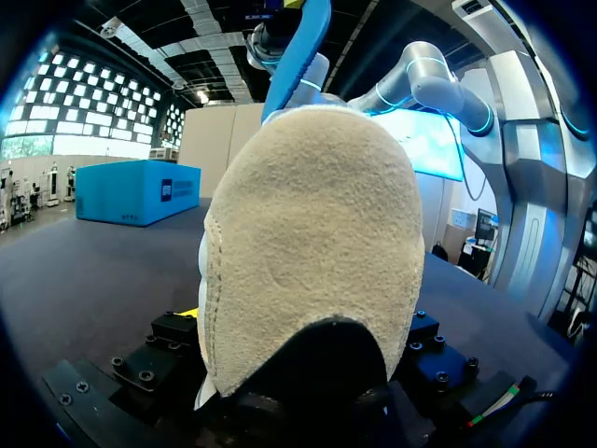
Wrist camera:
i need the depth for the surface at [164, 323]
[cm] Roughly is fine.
Roughly 6 cm.
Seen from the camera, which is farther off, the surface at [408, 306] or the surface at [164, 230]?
The surface at [164, 230].
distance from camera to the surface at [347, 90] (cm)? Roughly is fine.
Roughly 418 cm.
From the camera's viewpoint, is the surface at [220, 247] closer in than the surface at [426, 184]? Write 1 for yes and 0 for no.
1
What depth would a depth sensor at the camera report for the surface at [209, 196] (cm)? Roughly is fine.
Roughly 239 cm.
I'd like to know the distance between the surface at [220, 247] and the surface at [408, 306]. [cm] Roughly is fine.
Roughly 6 cm.
